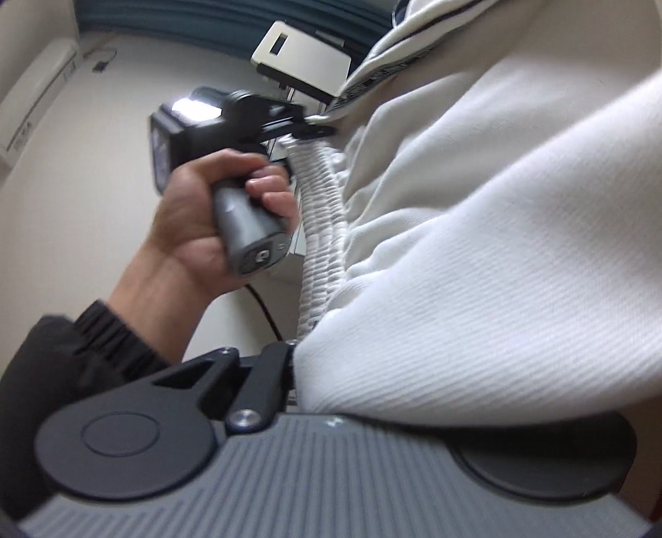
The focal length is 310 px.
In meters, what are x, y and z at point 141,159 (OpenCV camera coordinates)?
(-0.999, -0.513, 1.275)

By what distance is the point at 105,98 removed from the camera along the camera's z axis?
123.8 cm

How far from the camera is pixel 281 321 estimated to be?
1356 mm

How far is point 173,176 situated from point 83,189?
4.857ft

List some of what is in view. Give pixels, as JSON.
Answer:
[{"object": "cream-white garment", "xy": [497, 257]}, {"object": "waistband", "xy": [321, 214]}]

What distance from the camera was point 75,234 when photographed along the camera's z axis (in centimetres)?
107.4

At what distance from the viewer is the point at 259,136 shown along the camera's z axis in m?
0.292

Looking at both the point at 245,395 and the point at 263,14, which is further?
the point at 263,14

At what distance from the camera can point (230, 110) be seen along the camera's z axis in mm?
263

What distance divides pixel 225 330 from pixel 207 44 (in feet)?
5.796

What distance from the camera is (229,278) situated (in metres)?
0.219

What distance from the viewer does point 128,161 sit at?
4.088 ft

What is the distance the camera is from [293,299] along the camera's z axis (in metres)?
1.375

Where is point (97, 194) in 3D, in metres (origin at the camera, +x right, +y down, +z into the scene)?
(-1.185, -0.322, 1.153)

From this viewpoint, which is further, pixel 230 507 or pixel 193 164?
pixel 193 164

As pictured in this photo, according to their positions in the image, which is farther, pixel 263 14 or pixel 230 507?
pixel 263 14

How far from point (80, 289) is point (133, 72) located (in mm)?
1342

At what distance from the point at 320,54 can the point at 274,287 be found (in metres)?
1.024
